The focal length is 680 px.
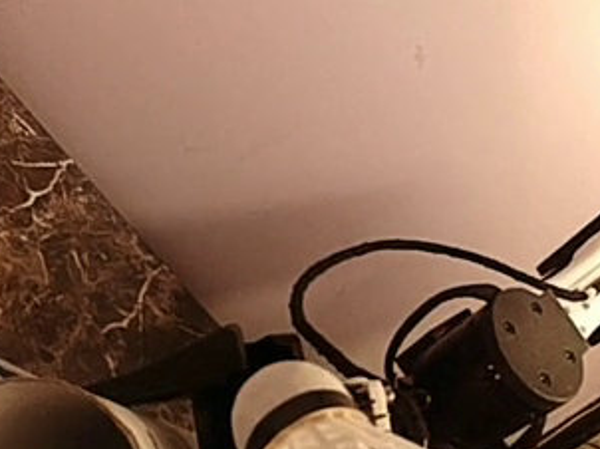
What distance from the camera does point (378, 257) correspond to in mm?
863

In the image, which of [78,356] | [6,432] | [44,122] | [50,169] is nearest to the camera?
[6,432]

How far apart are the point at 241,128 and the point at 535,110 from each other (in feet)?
1.187

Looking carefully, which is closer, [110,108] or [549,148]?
[549,148]

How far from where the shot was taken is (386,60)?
80.5 centimetres

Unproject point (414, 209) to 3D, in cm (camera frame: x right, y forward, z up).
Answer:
(14.1, 83.9, 1.9)

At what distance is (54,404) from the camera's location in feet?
0.637

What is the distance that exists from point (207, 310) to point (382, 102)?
0.358 metres

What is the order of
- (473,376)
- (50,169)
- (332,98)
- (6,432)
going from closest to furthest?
1. (6,432)
2. (473,376)
3. (50,169)
4. (332,98)

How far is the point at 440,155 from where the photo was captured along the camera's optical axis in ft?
2.688

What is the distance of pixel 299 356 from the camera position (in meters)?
0.288

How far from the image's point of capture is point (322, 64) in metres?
0.819

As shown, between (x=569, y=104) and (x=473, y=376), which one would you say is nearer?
(x=473, y=376)

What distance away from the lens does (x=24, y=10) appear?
862mm

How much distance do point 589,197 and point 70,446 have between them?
73.9 cm

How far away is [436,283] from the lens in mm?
857

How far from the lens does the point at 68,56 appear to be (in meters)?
0.867

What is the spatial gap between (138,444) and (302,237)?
68.8cm

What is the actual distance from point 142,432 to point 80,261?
0.513 meters

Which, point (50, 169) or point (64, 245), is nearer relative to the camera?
point (64, 245)

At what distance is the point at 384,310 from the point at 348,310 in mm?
47

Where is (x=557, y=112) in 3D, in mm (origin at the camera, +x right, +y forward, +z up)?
(310, 784, 142)

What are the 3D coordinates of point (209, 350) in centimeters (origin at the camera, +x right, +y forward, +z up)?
(-3.7, 27.0, -5.1)
